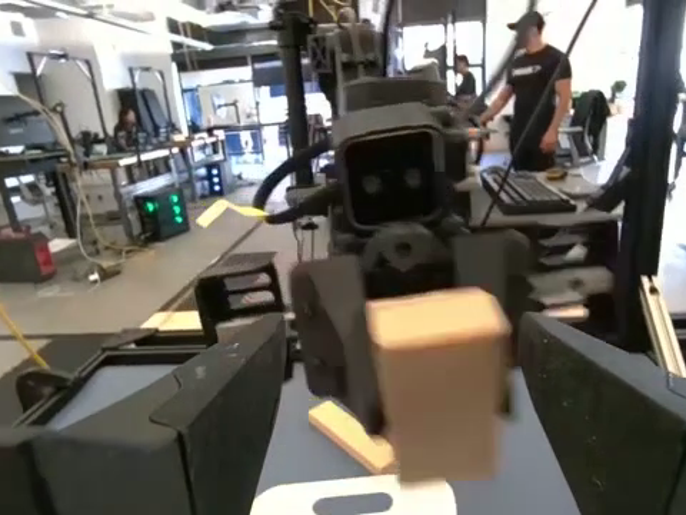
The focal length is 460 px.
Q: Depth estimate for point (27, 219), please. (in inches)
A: It's 167.5in away.
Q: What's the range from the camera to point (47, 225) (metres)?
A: I'd say 4.311m.
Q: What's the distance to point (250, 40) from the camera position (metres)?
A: Around 5.210m.
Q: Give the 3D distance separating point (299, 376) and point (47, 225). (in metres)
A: My estimate is 4.585m.
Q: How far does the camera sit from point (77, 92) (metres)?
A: That's 4.514m.
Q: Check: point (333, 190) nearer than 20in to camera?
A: Yes.
